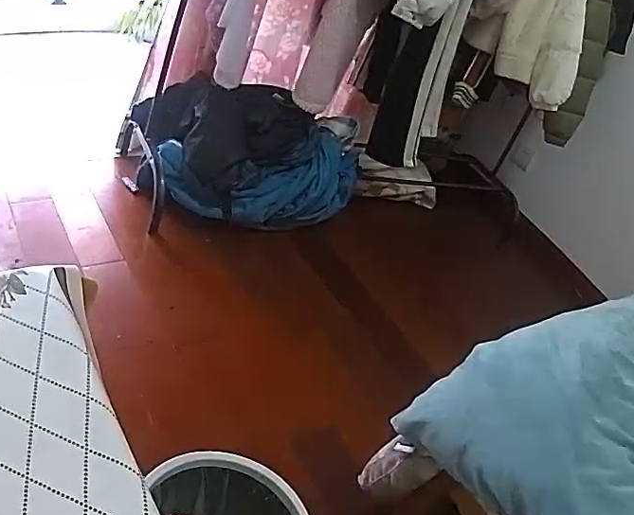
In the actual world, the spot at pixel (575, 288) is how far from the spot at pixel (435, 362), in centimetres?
Straight line: 95.6 centimetres.
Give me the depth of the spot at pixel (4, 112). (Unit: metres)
1.775 metres.
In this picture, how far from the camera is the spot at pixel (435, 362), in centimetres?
It's roughly 147.9 centimetres from the lens.
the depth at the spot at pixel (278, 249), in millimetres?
The spot at pixel (278, 249) sits about 1624 millimetres away.
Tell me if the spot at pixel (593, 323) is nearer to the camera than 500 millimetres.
Nope
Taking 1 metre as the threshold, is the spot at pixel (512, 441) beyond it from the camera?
Nope
